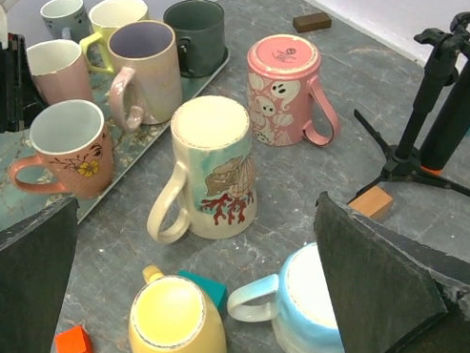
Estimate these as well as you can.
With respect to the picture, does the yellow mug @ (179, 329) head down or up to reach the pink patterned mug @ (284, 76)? up
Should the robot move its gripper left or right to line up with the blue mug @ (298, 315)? right
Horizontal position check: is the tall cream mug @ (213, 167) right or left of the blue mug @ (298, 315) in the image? left
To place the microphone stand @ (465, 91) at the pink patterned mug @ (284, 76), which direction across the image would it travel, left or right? left
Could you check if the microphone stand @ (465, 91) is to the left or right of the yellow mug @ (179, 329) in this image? right
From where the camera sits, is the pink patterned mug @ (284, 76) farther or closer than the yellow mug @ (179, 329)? farther
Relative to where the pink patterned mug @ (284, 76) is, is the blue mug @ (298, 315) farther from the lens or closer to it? closer
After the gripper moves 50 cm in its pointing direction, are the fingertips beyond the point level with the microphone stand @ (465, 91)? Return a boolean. True
